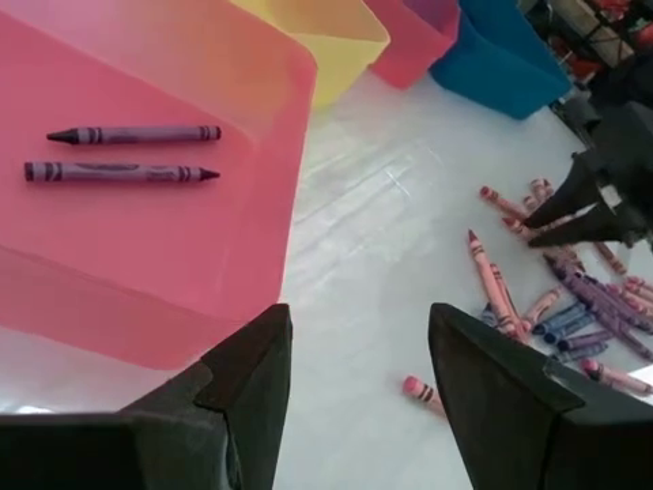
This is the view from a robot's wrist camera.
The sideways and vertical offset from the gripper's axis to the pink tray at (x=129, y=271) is 9.7 cm left and 2.3 cm down.
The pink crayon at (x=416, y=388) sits 15.4 cm from the gripper's fingertips.
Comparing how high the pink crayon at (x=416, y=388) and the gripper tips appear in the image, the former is lower.
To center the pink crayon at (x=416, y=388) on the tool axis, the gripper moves 4.4 cm right and 10.2 cm down.
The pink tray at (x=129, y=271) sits 13.3 cm from the gripper's fingertips.
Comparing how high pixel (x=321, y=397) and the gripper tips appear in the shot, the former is lower.
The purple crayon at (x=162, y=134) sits 18.8 cm from the gripper's fingertips.
